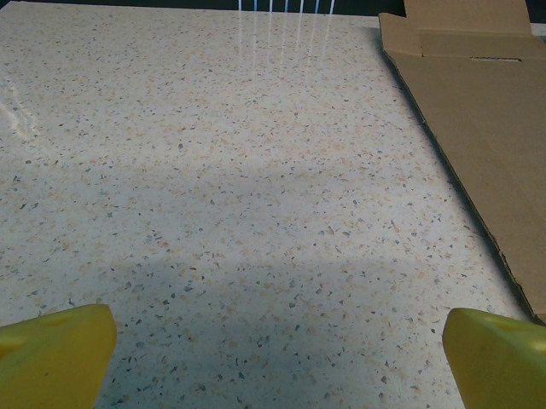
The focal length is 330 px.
[INFO] axial distance tip to the cardboard seen at (469,59): 315 mm
[INFO] the cardboard seen at (469,59) lateral displacement: right: 201 mm
[INFO] the cardboard seen at (469,59) up/down from approach axis (gripper frame): up: 52 mm
